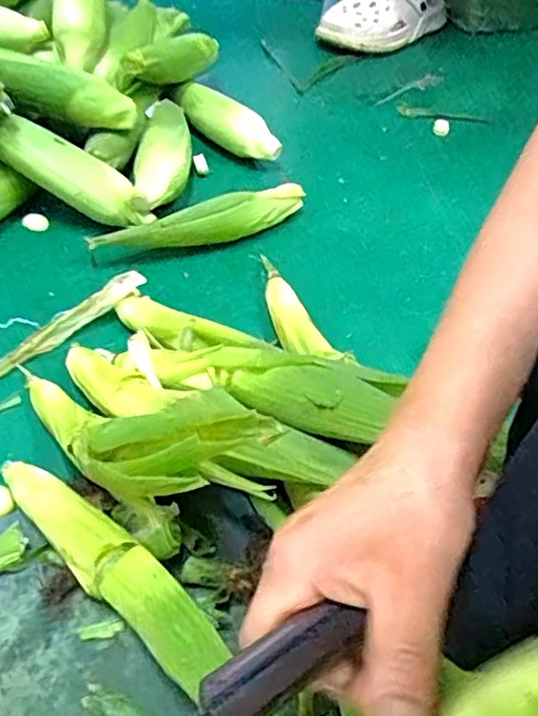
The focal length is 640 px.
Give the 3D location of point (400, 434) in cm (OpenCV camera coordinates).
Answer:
(5.5, 3.2, 26.9)

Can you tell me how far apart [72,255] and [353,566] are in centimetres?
52.8

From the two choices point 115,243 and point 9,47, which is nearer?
point 115,243

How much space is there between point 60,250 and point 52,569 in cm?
37.2

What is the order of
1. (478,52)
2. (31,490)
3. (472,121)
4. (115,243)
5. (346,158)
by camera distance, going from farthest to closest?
(478,52) > (472,121) > (346,158) > (115,243) > (31,490)

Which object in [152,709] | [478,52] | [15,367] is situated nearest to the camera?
[152,709]

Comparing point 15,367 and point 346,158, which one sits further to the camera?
point 346,158

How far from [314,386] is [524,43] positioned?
1045mm

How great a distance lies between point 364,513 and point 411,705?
0.067 meters

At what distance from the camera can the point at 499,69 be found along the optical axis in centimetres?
112.0

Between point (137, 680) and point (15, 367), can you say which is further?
point (15, 367)

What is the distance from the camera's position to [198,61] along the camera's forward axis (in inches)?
34.50

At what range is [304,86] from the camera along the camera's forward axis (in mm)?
976

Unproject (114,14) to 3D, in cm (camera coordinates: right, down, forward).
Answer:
(-20.2, -45.1, 82.3)

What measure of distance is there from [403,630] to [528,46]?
124.1 centimetres

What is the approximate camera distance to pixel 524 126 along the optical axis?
0.969m

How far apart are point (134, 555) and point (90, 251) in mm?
341

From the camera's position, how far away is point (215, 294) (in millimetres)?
647

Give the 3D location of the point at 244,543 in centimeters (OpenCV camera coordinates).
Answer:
(-1.7, 12.8, 44.8)

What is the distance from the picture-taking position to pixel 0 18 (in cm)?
71.0

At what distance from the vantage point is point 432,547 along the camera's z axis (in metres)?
0.237

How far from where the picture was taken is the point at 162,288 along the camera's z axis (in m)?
0.638

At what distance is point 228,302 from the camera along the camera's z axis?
64.2 centimetres
